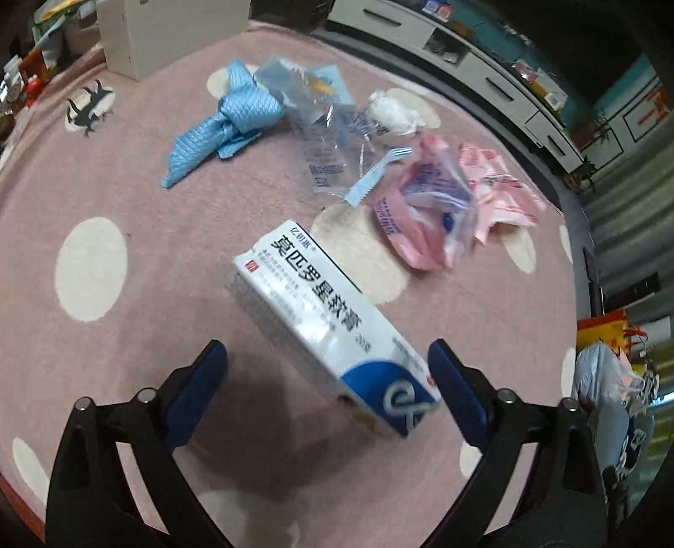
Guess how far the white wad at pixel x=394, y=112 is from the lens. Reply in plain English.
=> I'd say 17.7 cm.
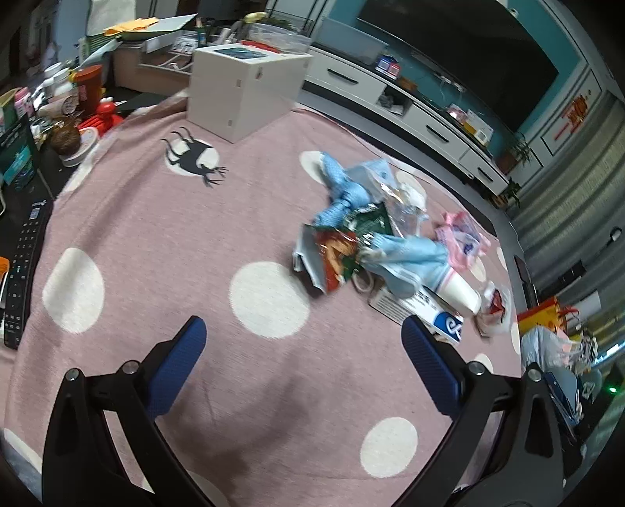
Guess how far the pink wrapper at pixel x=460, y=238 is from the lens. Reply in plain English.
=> I'd say 25.7 cm.
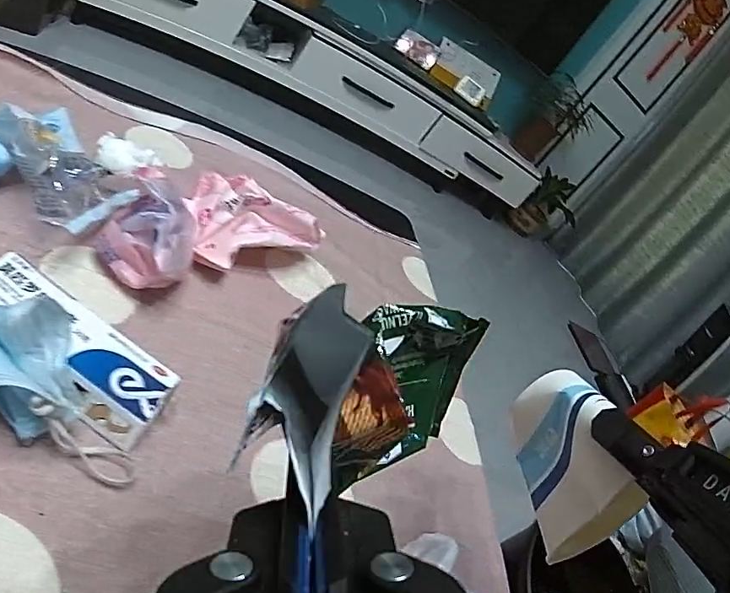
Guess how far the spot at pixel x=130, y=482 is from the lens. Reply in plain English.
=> I'd say 23.9 cm.
